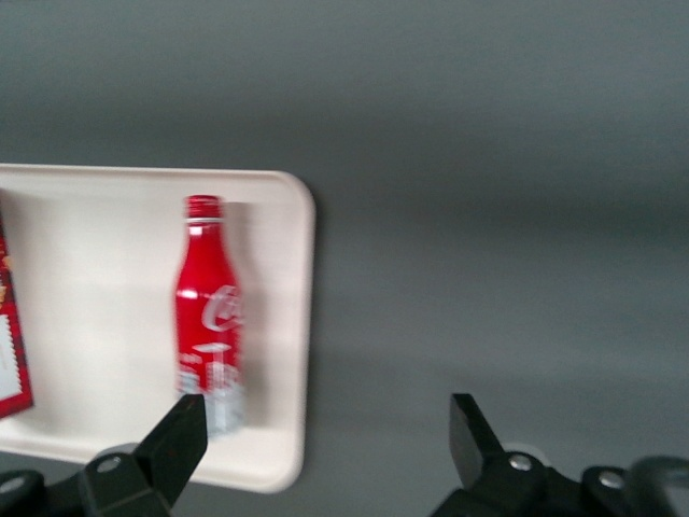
[request] In three-dimensional space, how far apart are pixel [568, 197] and the coke bottle located at [211, 313], in centimeters?
[reply] Approx. 28.3 cm
[request] Estimate the distance between the camera and the tray located at [282, 322]. Report lengths in centimeters.
[reply] Approx. 34.8 cm
[request] Next: pixel [520, 464] or pixel [568, 197], which is closer to the camera?
[reply] Pixel [520, 464]
[request] Camera-to-pixel [187, 377] range, in centimeters?
[reply] Approx. 30.9 cm
[request] So how far is pixel [307, 130] from the tray located at [282, 322], in centimeters?
[reply] Approx. 16.1 cm
[request] Estimate the real-world distance between pixel [520, 464] and pixel [202, 360]. Report lengths in centimeters.
[reply] Approx. 26.1 cm
[request] If you stretched a string from pixel [187, 377] straight to pixel [457, 345], how long would it be, in centimeters?
[reply] Approx. 20.8 cm
[request] Distance of the coke bottle located at [211, 313] from the lens, in centimeters?
[reply] Approx. 30.6 cm
